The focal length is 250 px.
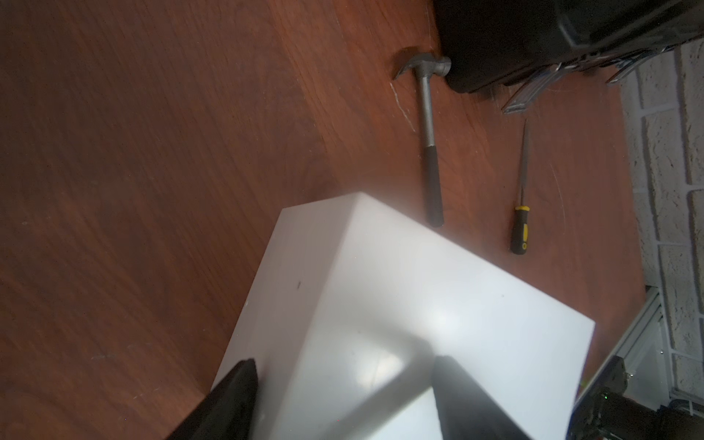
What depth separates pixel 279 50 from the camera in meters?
0.203

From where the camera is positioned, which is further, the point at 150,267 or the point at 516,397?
the point at 150,267

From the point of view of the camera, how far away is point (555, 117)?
352 millimetres

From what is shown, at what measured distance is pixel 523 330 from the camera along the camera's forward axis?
4.57 inches

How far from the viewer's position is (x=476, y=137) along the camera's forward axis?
294mm

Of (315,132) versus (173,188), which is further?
(315,132)

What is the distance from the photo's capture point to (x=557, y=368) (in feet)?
0.408

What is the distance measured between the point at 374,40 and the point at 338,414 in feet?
0.899

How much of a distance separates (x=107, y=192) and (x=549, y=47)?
33.6cm

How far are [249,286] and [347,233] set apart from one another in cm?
14.4

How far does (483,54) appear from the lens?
23.5cm

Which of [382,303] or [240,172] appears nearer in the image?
[382,303]

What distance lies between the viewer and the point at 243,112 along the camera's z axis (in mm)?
193

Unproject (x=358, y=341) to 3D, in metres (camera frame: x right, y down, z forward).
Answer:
(0.004, 0.039, 0.088)

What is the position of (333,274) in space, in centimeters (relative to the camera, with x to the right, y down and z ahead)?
(-0.5, 1.7, 8.6)

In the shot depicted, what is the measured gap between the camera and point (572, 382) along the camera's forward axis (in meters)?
0.128

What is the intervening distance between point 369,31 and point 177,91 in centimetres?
17.5

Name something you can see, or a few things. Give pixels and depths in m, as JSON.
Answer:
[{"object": "yellow-and-black screwdriver", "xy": [520, 228], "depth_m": 0.327}]
